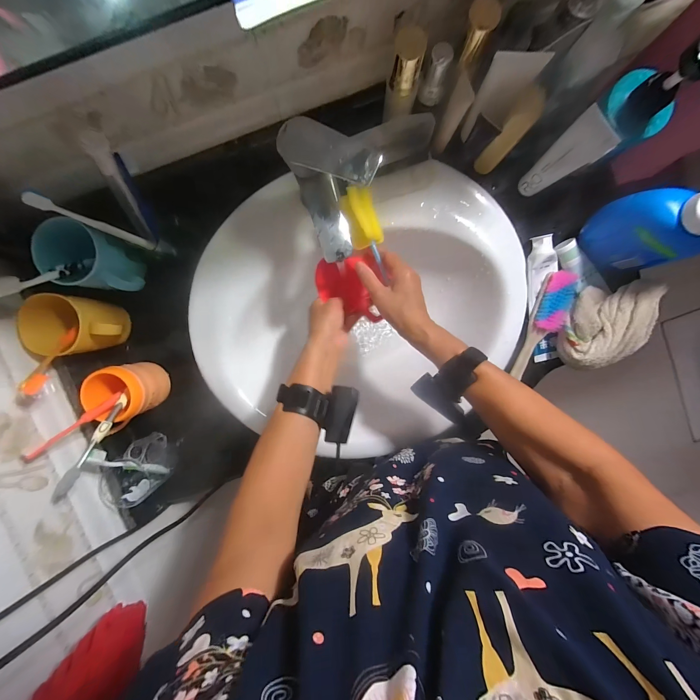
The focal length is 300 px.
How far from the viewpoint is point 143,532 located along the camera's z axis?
0.476 metres

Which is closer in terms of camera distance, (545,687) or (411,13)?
(545,687)

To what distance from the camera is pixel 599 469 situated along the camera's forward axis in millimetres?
249

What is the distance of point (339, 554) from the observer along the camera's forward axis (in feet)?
0.745

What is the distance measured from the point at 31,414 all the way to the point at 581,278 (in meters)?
0.803

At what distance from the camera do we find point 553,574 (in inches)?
7.13

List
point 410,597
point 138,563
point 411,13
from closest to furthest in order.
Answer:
point 410,597 < point 411,13 < point 138,563

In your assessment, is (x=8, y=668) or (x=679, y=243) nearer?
(x=8, y=668)

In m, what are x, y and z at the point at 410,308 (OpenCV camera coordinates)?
(0.075, -0.051, 0.371)

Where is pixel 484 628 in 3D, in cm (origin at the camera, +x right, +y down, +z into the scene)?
(7.3, 15.0, 16.2)

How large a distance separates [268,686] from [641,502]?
0.279 meters

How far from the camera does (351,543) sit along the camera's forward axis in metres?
0.232

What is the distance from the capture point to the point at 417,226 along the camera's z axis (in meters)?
0.482

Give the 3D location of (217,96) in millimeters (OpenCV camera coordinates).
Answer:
(-151, -290, 343)

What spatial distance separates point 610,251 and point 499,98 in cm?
26.5

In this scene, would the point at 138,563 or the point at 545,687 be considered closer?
the point at 545,687

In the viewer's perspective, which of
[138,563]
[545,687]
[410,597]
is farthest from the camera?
[138,563]

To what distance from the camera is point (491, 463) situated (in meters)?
0.304

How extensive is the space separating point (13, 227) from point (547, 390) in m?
2.307

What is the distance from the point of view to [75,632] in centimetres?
35.2

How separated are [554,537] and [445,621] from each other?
93mm

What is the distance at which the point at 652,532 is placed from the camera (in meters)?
0.199

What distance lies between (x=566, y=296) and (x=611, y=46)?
0.927 feet
